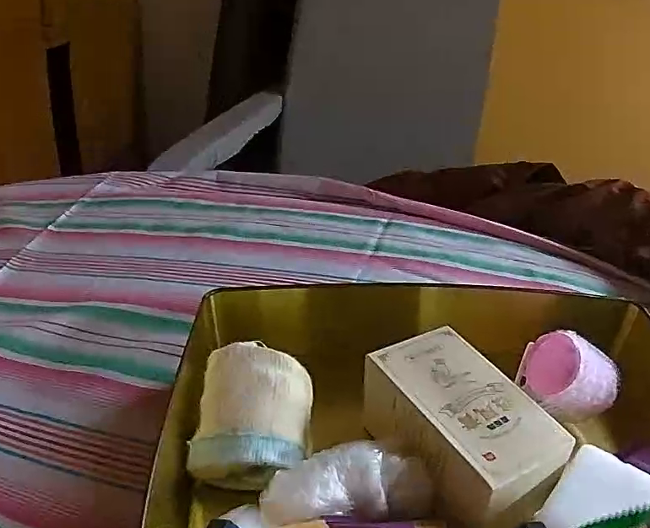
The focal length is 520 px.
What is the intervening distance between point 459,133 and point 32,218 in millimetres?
725

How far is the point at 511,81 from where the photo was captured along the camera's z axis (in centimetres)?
87.5

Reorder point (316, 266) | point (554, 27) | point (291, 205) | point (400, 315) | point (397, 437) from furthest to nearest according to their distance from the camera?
point (554, 27) → point (291, 205) → point (316, 266) → point (400, 315) → point (397, 437)

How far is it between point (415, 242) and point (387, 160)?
566 millimetres

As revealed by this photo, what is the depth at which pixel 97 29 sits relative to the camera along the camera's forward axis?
1.070 metres

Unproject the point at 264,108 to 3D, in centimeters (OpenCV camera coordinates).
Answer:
(-11.2, -29.0, 92.6)

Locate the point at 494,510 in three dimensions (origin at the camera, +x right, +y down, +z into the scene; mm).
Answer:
(67, 96, 181)

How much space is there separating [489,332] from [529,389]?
77 millimetres

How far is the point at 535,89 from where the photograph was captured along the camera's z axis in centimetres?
86.7

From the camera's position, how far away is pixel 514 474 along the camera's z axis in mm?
180

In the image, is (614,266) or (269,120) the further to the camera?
(269,120)

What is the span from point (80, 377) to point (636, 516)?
315mm

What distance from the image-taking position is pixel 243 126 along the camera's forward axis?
0.838 m

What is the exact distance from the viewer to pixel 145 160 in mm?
1387

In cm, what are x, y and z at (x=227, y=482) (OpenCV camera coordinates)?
(-4.6, 9.7, 21.9)

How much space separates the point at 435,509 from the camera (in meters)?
0.203

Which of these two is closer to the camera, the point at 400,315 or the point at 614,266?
the point at 400,315

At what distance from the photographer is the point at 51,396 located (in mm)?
288

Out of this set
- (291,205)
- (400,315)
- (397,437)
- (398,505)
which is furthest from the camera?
(291,205)

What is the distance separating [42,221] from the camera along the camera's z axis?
1.657 ft

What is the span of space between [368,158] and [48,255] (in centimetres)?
67.3

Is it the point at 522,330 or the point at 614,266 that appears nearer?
the point at 522,330

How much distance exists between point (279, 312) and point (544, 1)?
0.858 m
